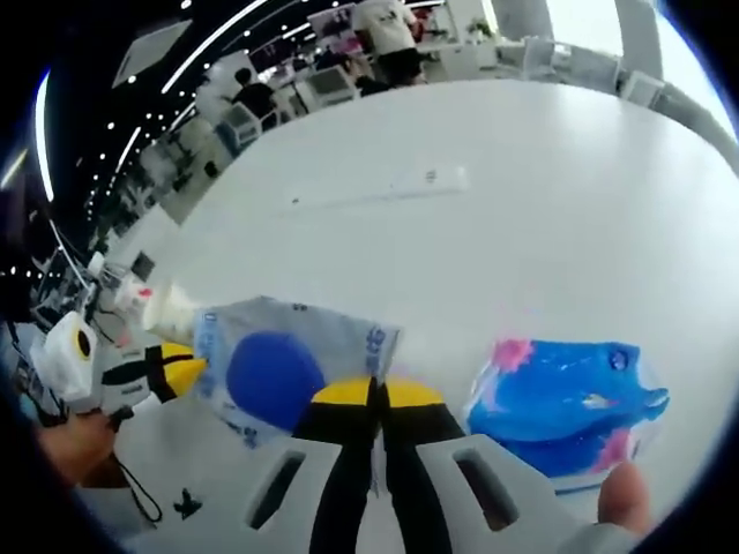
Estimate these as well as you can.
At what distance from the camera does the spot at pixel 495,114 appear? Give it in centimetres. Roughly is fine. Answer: roughly 35 centimetres
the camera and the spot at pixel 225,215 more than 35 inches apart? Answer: no
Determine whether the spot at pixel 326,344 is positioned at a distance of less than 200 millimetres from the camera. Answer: yes
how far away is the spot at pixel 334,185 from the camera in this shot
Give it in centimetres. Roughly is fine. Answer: roughly 34 centimetres
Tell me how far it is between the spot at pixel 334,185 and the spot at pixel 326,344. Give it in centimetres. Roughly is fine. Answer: roughly 27 centimetres
